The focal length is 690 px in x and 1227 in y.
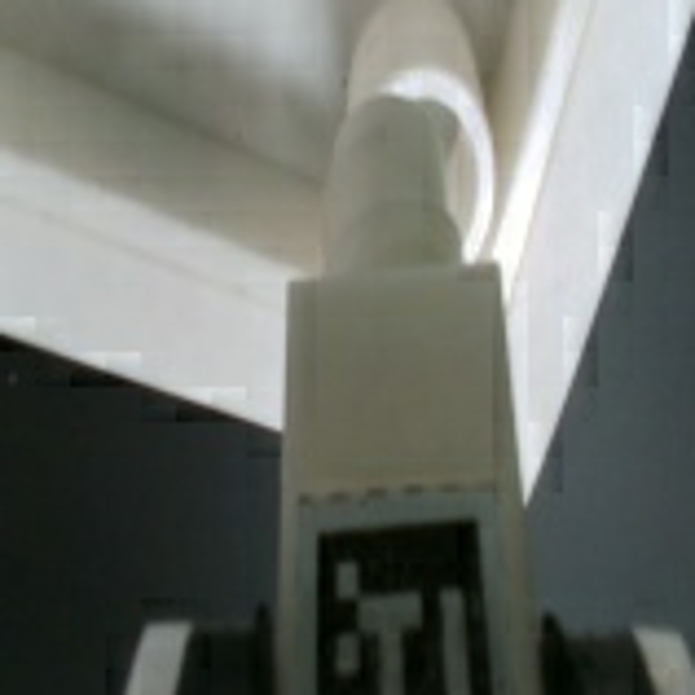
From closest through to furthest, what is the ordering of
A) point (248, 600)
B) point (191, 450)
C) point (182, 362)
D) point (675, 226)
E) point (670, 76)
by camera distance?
point (670, 76) < point (182, 362) < point (675, 226) < point (191, 450) < point (248, 600)

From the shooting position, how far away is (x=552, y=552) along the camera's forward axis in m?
0.231

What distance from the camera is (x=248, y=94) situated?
0.547ft

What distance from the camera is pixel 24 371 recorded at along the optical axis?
0.199 meters

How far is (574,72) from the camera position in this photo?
142 mm

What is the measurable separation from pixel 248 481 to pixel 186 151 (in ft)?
0.240

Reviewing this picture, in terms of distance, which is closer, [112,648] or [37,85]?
[37,85]

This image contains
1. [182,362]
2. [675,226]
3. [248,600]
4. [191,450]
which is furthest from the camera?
[248,600]

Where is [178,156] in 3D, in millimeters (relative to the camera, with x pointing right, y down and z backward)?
(-39, -25, -161)

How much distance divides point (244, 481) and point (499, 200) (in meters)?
0.099

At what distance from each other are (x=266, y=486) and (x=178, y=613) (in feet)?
0.148

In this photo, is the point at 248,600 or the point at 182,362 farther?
the point at 248,600

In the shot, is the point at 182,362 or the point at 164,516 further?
the point at 164,516

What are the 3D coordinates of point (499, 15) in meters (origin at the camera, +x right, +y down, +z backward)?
(0.036, -0.044, -0.162)

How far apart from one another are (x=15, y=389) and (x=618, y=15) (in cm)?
16.8

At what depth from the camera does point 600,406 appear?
0.210 m

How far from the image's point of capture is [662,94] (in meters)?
0.143

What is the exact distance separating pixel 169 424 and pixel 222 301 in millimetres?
59

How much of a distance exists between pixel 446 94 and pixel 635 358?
9.5cm

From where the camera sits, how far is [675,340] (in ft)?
0.664

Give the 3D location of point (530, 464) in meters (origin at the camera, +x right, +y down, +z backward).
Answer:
(0.047, 0.017, -0.179)

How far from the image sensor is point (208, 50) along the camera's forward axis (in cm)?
16.3

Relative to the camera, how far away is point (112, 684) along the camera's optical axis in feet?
0.813
